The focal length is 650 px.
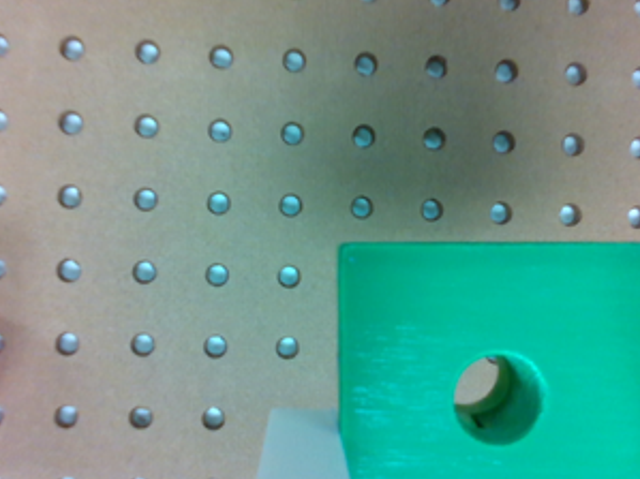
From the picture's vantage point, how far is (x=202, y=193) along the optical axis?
23.1 cm

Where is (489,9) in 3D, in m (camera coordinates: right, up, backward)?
(0.061, 0.082, -0.237)

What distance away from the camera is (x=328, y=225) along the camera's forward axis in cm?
23.4

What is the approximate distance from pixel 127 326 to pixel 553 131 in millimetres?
167

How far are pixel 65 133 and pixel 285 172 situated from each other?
0.077 m

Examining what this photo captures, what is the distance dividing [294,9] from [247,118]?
0.042 meters

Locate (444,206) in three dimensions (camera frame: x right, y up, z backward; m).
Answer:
(0.045, 0.012, -0.237)

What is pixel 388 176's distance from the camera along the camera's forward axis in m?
0.235

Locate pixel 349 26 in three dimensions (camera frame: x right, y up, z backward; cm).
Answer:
(1.1, 7.5, -23.3)

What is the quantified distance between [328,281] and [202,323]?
0.047 meters

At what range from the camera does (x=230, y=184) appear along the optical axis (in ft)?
0.761

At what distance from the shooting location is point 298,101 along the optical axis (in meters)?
0.233

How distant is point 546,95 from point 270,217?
10.9cm

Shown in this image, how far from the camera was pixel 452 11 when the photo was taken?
0.773 feet

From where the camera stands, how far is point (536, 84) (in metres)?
0.238

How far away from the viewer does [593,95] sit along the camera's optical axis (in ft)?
0.788

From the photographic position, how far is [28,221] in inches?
8.98

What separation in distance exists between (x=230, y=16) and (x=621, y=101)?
5.69 inches
